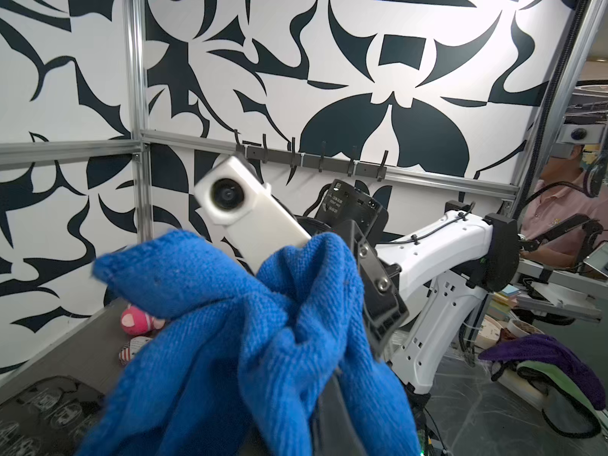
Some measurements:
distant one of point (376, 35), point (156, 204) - point (156, 204)
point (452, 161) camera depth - 0.654 m
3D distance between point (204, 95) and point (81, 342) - 0.663 m
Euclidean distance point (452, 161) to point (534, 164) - 0.160 m
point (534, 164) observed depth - 0.592 m
